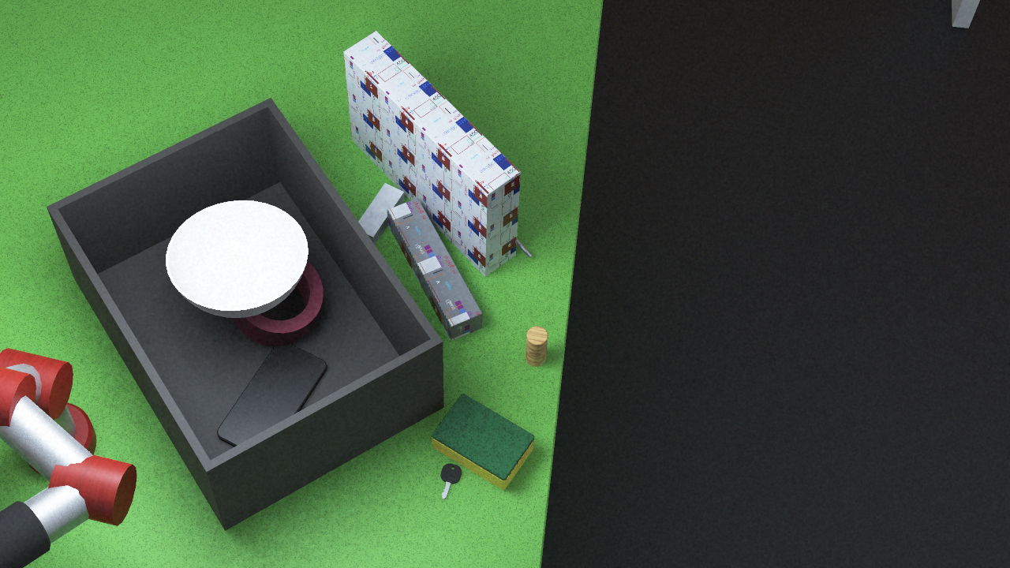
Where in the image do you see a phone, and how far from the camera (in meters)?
[273, 394], 2.065 meters

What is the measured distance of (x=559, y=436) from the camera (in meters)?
2.745

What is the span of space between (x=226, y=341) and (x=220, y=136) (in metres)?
0.252

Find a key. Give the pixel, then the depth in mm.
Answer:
(450,476), 2024 mm

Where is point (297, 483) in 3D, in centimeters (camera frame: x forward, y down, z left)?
(200.0, 23.4, 24.3)

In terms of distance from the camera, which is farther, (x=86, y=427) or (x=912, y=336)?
(x=912, y=336)

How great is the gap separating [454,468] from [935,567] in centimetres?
98.1

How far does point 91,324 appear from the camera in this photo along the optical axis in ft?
6.951

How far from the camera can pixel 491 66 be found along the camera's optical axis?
2334mm

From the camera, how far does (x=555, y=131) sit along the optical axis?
2282 millimetres

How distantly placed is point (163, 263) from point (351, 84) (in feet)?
1.082

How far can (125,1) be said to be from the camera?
2375mm

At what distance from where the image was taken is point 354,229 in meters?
1.998

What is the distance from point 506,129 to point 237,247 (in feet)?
1.379

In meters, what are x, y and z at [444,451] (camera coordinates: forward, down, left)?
(2.032, 0.200, 0.072)

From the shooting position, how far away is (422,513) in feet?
6.575

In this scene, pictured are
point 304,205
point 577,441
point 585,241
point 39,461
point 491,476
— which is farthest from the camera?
point 585,241

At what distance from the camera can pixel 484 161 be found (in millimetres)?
2023
